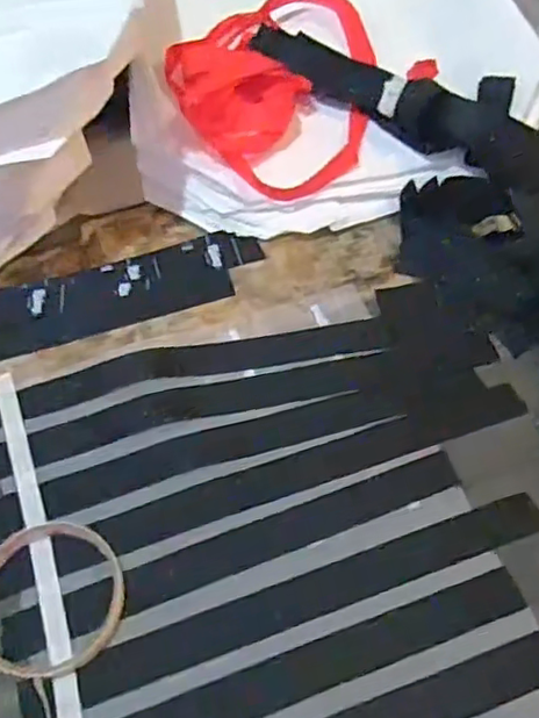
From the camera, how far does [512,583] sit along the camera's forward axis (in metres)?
0.407

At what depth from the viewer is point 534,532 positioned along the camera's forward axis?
1.376 feet

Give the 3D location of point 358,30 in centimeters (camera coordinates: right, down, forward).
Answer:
(7.8, -28.8, 60.5)

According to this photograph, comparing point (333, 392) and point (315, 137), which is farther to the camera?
point (315, 137)

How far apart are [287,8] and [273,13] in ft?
0.043

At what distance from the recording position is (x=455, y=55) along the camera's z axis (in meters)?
0.572

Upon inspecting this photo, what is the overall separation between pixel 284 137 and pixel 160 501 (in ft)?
1.001

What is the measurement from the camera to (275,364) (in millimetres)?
483

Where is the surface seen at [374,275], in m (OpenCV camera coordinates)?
(0.079, -0.062, 0.524)

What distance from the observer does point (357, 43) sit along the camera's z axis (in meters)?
0.605

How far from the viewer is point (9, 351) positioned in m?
0.498

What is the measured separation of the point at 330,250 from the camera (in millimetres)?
534

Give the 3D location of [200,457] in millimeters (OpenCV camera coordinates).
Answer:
(-44, 63, 453)

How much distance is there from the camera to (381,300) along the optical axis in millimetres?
515

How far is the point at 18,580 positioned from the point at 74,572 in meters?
0.032

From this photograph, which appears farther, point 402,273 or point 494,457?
point 402,273

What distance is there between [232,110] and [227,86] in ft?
0.069

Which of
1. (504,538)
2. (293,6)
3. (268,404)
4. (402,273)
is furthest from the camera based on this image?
(293,6)

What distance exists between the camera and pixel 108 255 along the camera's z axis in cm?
53.0

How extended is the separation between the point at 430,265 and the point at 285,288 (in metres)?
0.111

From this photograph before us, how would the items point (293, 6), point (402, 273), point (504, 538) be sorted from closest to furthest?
1. point (504, 538)
2. point (402, 273)
3. point (293, 6)

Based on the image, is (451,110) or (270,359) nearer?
(270,359)

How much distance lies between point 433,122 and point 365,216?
98 millimetres
